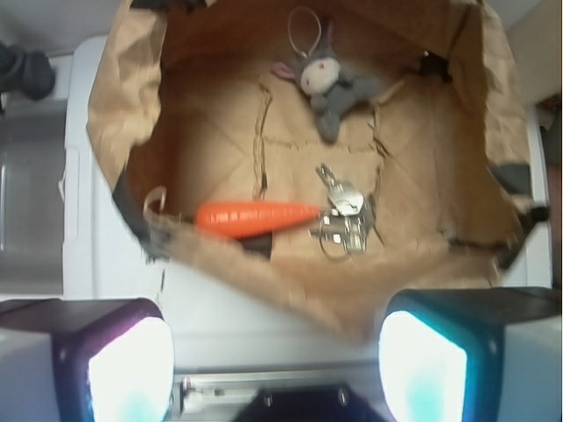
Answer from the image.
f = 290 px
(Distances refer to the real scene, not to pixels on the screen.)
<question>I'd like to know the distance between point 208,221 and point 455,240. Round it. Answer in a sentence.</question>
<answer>They're about 19 cm apart.</answer>
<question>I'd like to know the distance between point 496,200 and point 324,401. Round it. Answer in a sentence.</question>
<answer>They're about 19 cm apart.</answer>
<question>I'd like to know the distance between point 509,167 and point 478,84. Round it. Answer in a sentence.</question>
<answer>They're about 6 cm apart.</answer>
